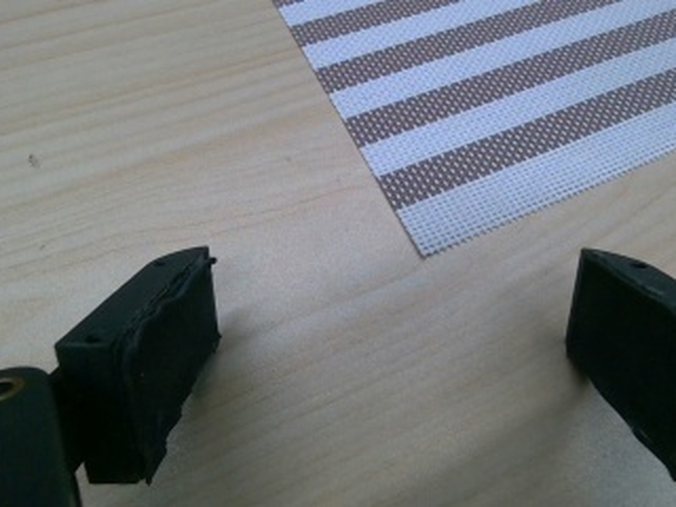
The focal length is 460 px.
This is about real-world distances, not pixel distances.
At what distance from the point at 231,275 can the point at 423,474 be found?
0.062m

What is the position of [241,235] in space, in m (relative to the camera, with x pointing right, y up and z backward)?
(-0.024, 0.005, -0.117)

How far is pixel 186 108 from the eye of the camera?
0.452ft

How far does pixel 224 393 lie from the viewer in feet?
0.325

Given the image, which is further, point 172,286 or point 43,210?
point 43,210

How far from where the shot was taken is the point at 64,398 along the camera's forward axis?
0.062 meters

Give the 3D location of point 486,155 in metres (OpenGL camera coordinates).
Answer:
(0.042, 0.027, -0.126)

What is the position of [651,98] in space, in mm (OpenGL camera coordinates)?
(95, 47, -135)

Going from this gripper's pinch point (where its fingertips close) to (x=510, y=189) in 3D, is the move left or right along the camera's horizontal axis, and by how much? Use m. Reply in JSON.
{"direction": "right", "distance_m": 0.032}

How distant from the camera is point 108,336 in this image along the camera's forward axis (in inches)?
2.43

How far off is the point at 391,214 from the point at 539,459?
0.065 meters

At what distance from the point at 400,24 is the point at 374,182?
0.066 m

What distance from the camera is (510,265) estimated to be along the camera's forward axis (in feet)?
0.364

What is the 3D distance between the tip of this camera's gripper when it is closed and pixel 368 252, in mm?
10

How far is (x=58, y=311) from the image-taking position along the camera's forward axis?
10.9cm

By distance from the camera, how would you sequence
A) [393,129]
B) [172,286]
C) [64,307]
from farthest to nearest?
[393,129], [64,307], [172,286]

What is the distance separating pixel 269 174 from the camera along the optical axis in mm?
126

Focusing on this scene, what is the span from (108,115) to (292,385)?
0.098 meters

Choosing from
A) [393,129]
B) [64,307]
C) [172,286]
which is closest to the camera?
[172,286]

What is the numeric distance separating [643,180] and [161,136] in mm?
135

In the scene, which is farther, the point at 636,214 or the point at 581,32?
the point at 581,32

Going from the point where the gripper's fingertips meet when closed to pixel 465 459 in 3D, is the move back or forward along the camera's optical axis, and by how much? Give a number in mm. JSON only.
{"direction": "back", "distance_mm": 22}

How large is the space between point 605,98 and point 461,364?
0.096 metres

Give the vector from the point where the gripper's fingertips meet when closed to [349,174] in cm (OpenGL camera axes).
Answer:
(-1.1, 2.9, -1.2)

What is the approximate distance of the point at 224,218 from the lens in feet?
0.392

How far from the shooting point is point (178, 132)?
0.134 meters
